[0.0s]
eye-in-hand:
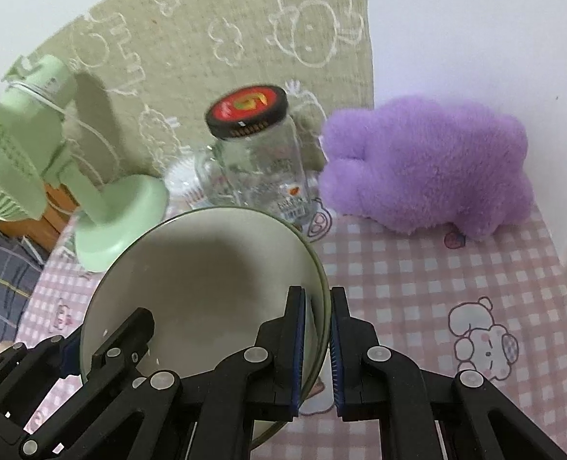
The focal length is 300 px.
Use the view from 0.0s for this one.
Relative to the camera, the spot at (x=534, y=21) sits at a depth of 156 mm.
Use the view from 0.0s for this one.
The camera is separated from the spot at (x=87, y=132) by 387 mm.
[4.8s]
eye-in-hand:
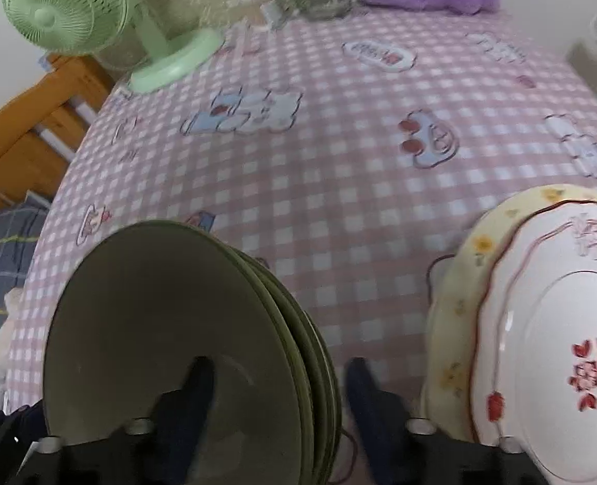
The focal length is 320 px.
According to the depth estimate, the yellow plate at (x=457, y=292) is 130 mm from the camera.
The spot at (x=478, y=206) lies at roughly 191 mm from the camera.
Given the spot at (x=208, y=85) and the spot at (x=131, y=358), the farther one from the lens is the spot at (x=208, y=85).
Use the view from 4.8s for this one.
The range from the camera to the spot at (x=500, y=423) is 92 mm.
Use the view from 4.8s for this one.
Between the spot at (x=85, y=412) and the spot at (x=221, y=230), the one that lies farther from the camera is the spot at (x=221, y=230).
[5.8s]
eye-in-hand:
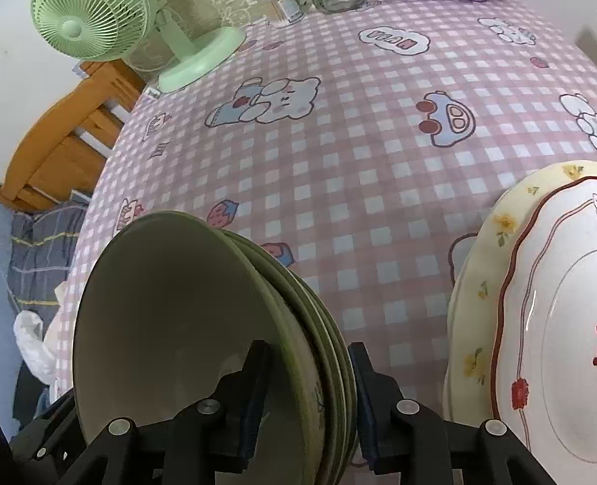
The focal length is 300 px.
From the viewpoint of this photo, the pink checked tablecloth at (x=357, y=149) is 213 mm away.
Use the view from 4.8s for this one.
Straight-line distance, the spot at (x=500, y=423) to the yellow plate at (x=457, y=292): 61 mm.
